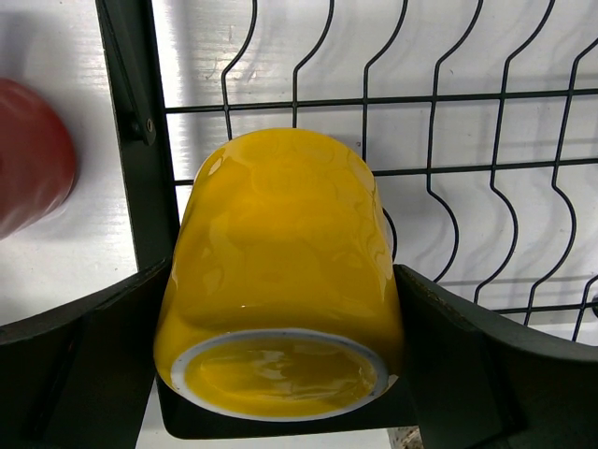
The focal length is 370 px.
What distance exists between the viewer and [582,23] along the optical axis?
19.9 cm

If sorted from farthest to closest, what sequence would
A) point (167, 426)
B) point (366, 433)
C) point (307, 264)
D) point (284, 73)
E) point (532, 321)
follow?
point (366, 433)
point (532, 321)
point (284, 73)
point (167, 426)
point (307, 264)

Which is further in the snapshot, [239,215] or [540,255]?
[540,255]

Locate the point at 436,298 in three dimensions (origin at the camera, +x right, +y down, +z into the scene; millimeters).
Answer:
(40, 21, 104)

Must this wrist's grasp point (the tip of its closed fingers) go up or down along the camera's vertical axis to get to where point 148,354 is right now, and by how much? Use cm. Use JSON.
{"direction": "down", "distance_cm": 2.5}

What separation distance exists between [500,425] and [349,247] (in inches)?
2.08

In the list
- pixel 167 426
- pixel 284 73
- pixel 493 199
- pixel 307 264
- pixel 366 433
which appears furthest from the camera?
pixel 366 433

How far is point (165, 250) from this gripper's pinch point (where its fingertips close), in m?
0.075

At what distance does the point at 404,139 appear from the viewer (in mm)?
216

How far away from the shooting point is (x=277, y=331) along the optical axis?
89 mm

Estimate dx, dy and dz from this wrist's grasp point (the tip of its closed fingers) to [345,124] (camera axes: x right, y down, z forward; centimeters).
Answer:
(3.3, -7.7, 6.3)

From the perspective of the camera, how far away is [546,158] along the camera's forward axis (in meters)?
0.222

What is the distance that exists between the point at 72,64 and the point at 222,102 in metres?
0.084

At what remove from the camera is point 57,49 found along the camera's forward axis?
0.641 ft

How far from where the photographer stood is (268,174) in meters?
0.117

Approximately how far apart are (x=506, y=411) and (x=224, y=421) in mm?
162

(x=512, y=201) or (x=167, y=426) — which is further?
(x=512, y=201)

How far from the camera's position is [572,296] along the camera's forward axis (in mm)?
251

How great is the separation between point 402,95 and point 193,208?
0.145m

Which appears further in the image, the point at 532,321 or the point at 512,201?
the point at 532,321

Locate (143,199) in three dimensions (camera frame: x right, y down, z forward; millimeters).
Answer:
(-69, -12, 163)

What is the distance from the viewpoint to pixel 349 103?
0.679 ft

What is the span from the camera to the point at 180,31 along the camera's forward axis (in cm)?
19.4

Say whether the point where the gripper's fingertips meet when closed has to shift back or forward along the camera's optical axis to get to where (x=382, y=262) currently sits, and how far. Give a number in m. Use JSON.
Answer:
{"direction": "back", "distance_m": 0.039}

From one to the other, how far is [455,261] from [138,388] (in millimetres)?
202

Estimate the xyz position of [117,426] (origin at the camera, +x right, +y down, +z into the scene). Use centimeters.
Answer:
(-5.0, 5.6, 10.1)
